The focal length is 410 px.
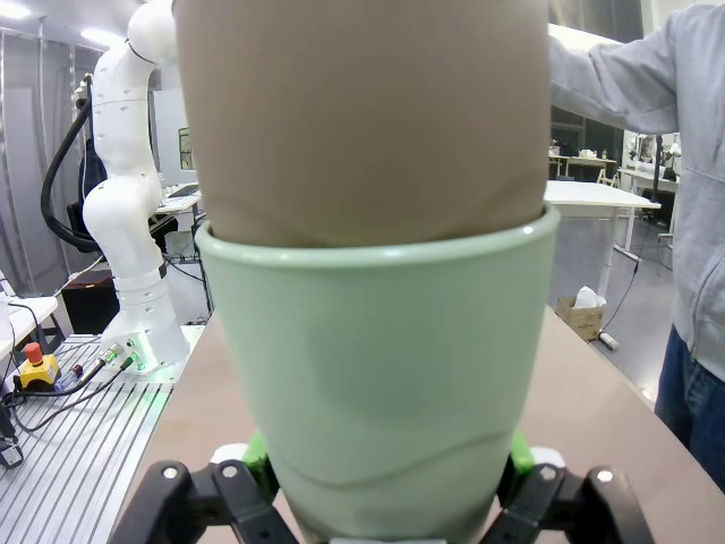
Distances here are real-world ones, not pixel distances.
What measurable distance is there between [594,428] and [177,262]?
255.8cm

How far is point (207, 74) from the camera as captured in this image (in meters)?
0.056

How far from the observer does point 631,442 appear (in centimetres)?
36.1

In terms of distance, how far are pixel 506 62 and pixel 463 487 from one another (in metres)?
0.087

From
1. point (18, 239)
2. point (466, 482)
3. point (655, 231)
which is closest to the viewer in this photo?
point (466, 482)

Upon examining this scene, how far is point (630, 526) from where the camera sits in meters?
0.062

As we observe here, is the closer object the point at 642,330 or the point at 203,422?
the point at 203,422

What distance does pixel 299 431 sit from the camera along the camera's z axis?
3.07 inches

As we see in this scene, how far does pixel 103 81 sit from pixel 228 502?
72.3 cm

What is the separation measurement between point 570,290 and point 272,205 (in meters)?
3.304

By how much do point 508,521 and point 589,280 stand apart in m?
3.531

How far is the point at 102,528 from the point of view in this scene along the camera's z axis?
1.350 ft

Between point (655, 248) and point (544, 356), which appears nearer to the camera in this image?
point (544, 356)

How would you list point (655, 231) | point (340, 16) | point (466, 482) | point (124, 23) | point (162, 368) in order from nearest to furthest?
point (340, 16) → point (466, 482) → point (162, 368) → point (124, 23) → point (655, 231)

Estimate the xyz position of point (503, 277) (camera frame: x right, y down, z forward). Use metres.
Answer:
(0.023, -0.001, 0.063)

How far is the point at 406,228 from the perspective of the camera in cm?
6.0

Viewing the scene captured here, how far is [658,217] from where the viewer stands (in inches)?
187.66

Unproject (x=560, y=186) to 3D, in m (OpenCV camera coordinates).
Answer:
(1.132, -0.568, 2.077)

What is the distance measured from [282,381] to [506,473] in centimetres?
7.3

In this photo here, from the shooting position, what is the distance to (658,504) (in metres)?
0.276

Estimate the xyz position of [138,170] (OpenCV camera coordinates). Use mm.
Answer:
(-419, -217, 663)

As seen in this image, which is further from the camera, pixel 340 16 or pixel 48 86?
pixel 48 86

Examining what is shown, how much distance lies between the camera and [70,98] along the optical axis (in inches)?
145.25
